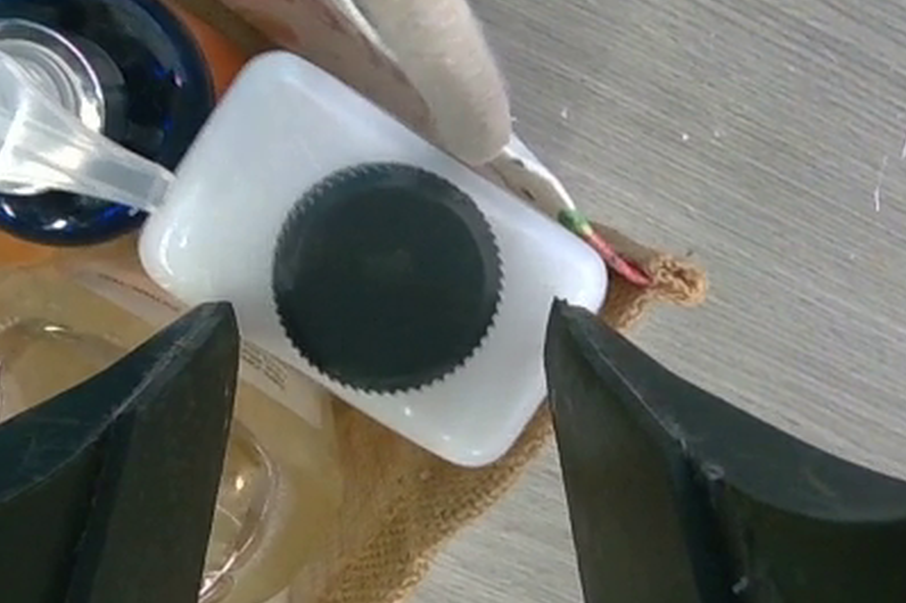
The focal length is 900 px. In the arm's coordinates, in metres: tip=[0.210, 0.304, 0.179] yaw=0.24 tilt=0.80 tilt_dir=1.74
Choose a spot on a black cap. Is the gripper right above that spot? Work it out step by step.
Black cap: at (385, 276)
Where the gripper would land: (389, 323)
Gap right in the image ≈ -0.002 m
Gap up in the image ≈ 0.010 m
Image right, in the arm's axes = (cos(yaw), sin(yaw)) = (cos(0.24), sin(0.24)) = (0.971, 0.238)
Image up, in the arm's axes = (-sin(yaw), cos(yaw)) = (-0.238, 0.971)
Move = gap right × image right + gap up × image up = -0.002 × (0.971, 0.238) + 0.010 × (-0.238, 0.971) = (-0.004, 0.009) m
Goal = tip + move = (0.210, 0.304) + (-0.004, 0.009) = (0.206, 0.313) m
Length of the move = √((-0.004)² + 0.009²) = 0.010 m
Lined up (within 0.02 m)? 0.010 < 0.02, so yes
